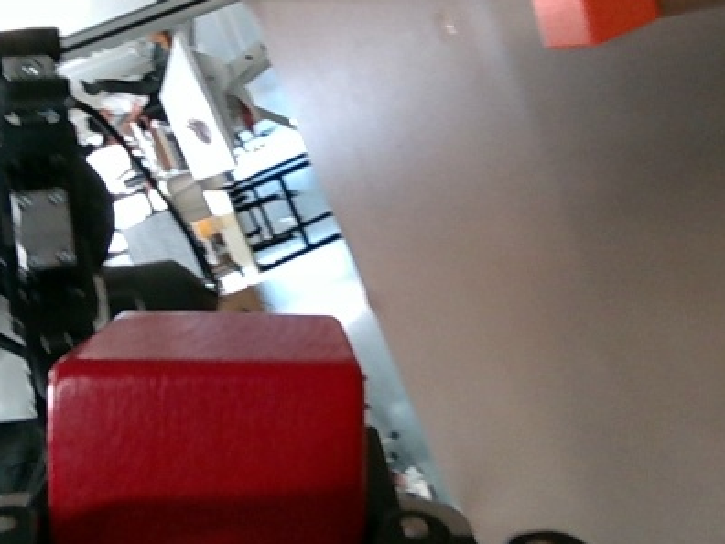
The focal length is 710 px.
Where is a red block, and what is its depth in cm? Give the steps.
Pixel: (207, 431)
Edge pixels: (50, 478), (363, 478)
Size in the image = 363 − 50 = 313 px
True size ≈ 5.2 cm
Distance from the camera = focal length × true size ÷ size in the image = 710 × 5.2 ÷ 313 = 11.8 cm
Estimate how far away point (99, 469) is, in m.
0.12
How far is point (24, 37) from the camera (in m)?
0.25
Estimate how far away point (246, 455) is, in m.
0.12
